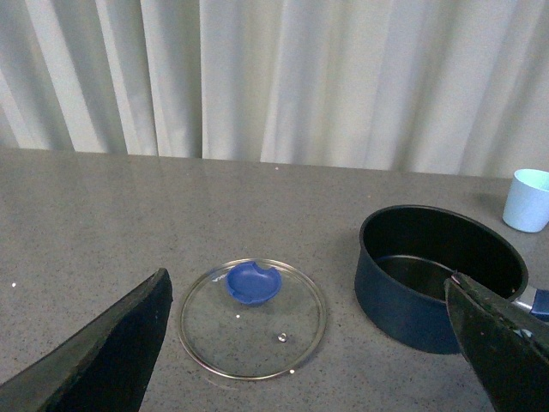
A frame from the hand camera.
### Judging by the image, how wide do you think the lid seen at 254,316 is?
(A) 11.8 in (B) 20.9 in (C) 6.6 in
C

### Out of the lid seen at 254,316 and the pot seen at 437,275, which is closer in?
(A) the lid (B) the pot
A

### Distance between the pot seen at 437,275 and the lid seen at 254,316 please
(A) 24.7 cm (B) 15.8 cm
A

